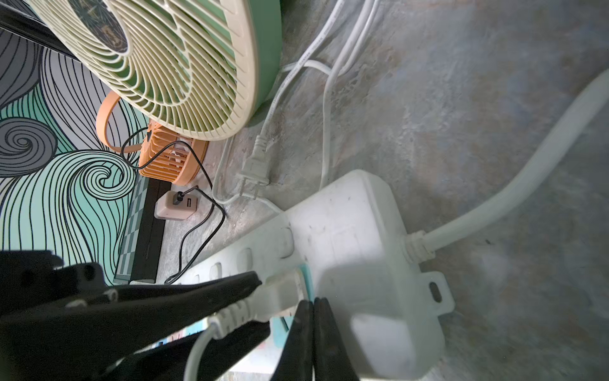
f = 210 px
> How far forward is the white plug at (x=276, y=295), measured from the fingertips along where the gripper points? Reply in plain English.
Depth-wise, along the approach, the white plug at (x=276, y=295) lies in front of the fingers by 0.01 meters.
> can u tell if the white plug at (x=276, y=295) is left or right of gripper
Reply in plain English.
Measured against the claw, the white plug at (x=276, y=295) lies left.
